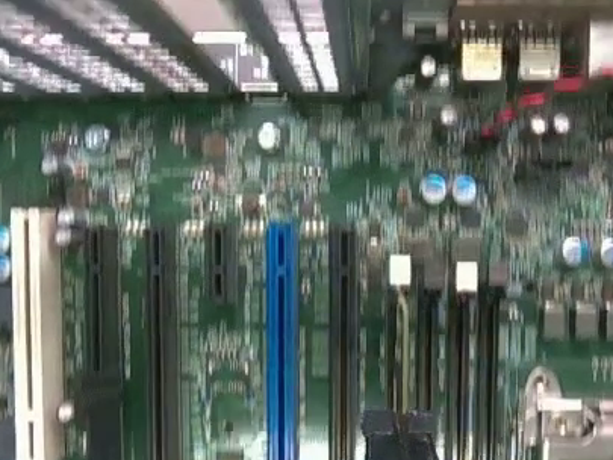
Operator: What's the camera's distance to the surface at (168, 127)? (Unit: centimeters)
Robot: It's about 21 cm away.
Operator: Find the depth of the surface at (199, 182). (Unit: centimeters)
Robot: 21 cm.
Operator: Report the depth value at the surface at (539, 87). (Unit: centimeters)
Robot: I'd estimate 19 cm.
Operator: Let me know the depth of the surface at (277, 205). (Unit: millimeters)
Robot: Estimated at 204 mm.
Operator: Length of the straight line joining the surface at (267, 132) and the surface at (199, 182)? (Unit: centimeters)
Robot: Estimated: 3 cm.
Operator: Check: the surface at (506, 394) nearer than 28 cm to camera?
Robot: Yes
